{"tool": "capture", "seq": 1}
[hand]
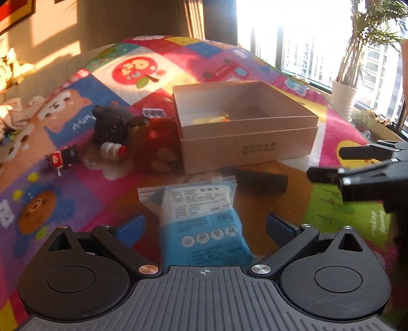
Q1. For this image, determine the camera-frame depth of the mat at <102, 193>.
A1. ~22.5 centimetres

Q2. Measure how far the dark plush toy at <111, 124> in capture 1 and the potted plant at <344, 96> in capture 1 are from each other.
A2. ~192.7 centimetres

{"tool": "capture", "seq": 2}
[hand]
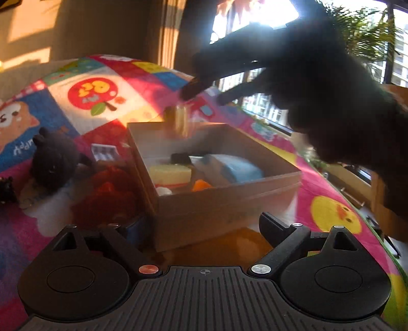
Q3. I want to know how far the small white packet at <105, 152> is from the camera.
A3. ~28.2 centimetres

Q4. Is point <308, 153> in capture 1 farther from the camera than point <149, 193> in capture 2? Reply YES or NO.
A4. YES

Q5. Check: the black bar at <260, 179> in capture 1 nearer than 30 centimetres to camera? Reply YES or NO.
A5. YES

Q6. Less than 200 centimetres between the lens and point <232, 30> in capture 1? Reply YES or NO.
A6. YES

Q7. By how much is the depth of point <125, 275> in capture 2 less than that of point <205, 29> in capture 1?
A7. 89.7 centimetres

